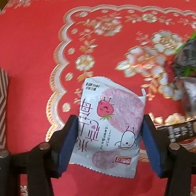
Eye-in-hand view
Q: will need to grip the white strawberry packet near (111, 125), how wide is it
Report lengths in cm. Leave out the unit.
A: 5
Q: What's the distance from my viewpoint to the white strawberry packet near (111, 125), in cm? Leave out the unit.
A: 10
